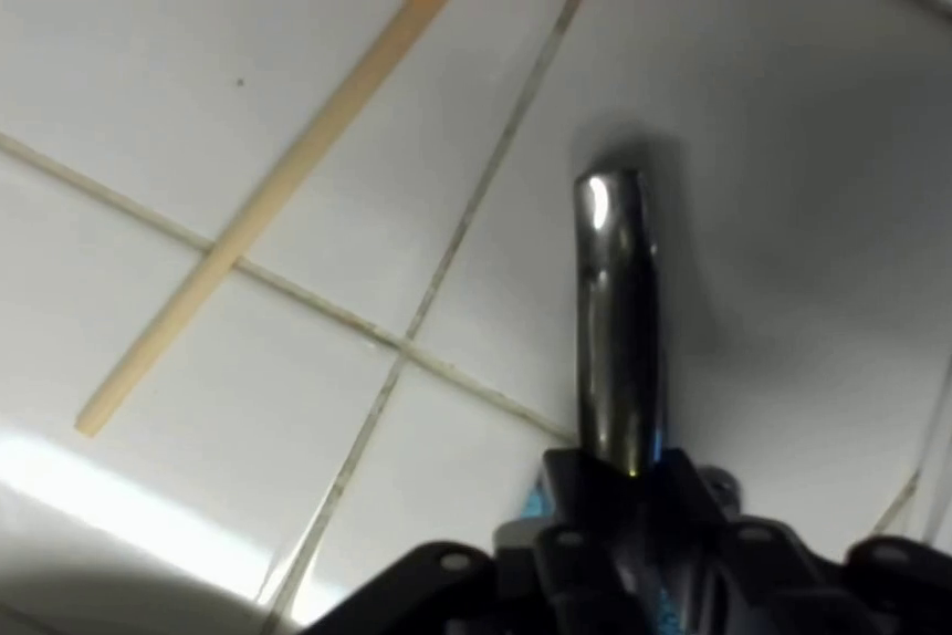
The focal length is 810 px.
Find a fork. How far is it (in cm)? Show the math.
Position in the image: (620, 332)
Edges: (614, 166), (622, 472)
Size in pixels = sqrt((622 - 614)^2 + (472 - 166)^2) = 306 px
Real size: about 6.0 cm
Depth = focal length * real size / size in pixels = 810 * 6.0 / 306 = 15.9 cm
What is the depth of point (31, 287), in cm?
18.0
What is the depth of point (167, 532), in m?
0.195
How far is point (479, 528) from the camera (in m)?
0.186
